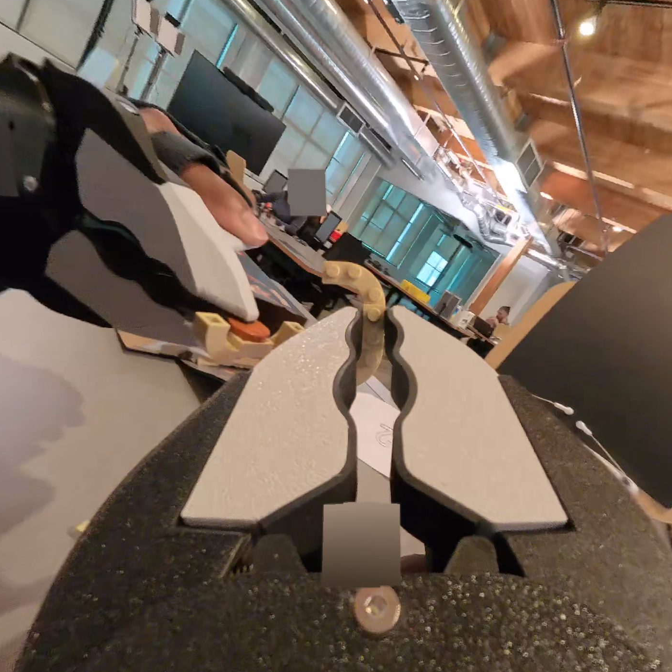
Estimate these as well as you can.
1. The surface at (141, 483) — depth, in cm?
Looks like 7.2 cm.
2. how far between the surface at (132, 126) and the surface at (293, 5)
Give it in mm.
About 5772 mm apart.
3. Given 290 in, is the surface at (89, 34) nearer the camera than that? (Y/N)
Y.
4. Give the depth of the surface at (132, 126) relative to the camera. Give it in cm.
Roughly 14.8 cm from the viewpoint.
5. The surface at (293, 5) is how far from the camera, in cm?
The depth is 455.5 cm.
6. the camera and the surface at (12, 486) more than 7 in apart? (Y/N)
Y.
